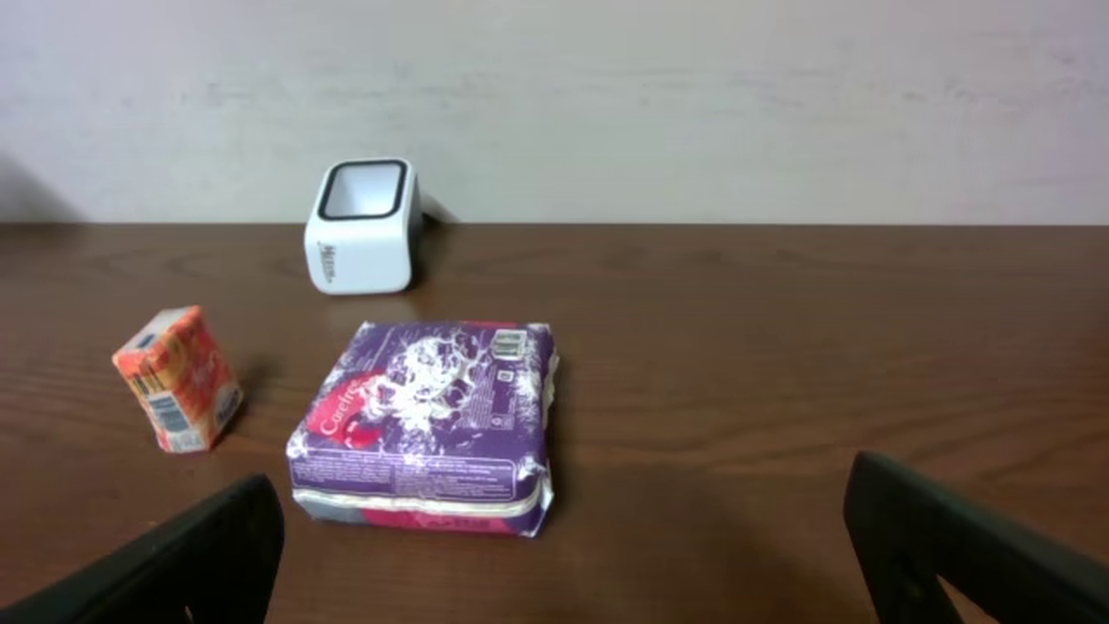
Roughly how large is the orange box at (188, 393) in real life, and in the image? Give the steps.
Physical span ≈ 7.9 cm
Edges: (149, 322), (215, 440)
Span in the image = √((215 − 149)² + (440 − 322)²) = 135 px
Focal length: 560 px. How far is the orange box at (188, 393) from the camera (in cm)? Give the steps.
Distance = focal length × physical span / span in the image = 560 × 7.9 / 135 = 32.8 cm
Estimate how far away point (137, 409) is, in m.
0.370
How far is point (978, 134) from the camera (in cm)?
52.3
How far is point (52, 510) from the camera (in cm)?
30.2
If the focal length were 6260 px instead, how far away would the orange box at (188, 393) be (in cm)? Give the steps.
Distance = focal length × physical span / span in the image = 6260 × 7.9 / 135 = 366.3 cm
